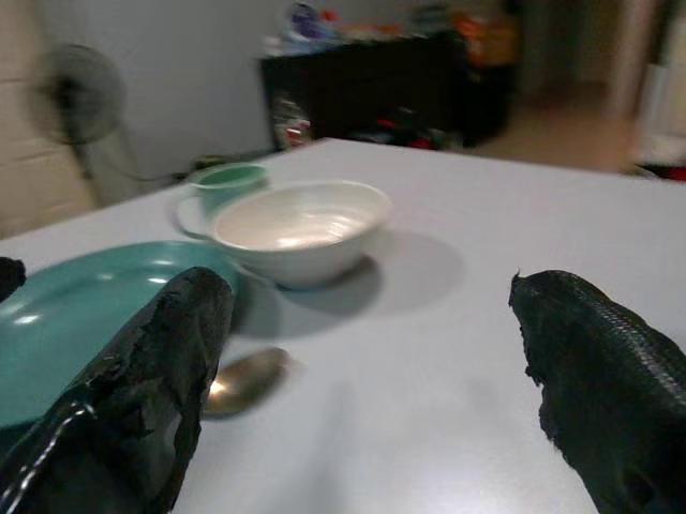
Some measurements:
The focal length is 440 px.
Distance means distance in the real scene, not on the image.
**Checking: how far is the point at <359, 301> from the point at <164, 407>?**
11.3 inches

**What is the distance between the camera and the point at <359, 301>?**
13.7 inches

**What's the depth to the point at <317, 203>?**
16.7 inches

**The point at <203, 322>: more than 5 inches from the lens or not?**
no

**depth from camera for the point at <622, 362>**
2.6 inches

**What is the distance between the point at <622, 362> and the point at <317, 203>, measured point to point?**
14.6 inches

